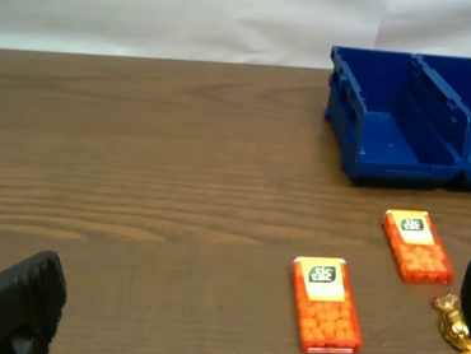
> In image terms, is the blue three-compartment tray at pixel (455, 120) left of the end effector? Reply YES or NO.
NO
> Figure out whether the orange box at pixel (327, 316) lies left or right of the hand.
right
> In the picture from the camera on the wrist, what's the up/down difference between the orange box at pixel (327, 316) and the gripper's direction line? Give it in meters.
0.150m down
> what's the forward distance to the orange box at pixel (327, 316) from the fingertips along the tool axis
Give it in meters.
0.113m
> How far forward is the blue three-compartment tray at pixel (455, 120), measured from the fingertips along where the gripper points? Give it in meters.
0.282m
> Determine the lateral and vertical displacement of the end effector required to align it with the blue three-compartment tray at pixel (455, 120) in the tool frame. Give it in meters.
0.166m right; 0.088m down
